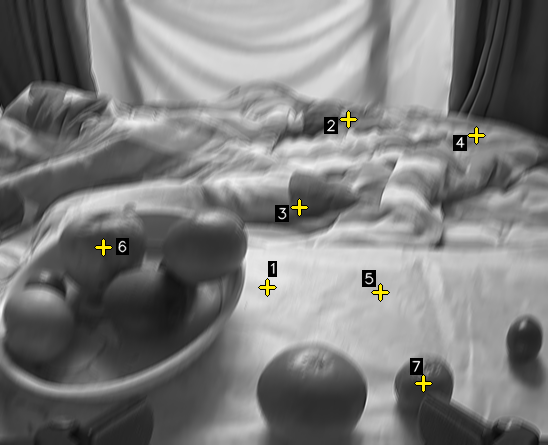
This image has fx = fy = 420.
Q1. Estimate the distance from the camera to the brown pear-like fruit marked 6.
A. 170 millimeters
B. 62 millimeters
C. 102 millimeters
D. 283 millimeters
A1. D

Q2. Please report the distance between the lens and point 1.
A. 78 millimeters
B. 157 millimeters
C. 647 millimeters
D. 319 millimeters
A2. D

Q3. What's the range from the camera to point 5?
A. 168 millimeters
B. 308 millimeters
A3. B

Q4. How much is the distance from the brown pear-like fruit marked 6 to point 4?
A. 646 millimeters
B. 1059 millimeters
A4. B

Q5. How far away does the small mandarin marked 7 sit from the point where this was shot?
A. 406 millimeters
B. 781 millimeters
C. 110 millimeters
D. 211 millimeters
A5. D

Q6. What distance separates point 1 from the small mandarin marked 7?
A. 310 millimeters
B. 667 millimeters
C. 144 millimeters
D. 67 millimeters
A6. C

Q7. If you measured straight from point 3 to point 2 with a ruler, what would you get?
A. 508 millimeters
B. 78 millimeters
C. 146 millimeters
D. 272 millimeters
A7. A

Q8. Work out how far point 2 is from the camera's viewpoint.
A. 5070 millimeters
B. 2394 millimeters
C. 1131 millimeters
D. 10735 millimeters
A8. C

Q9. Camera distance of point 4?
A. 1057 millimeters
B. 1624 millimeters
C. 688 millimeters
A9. A

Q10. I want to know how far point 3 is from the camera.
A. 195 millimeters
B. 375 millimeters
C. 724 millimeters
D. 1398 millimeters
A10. C

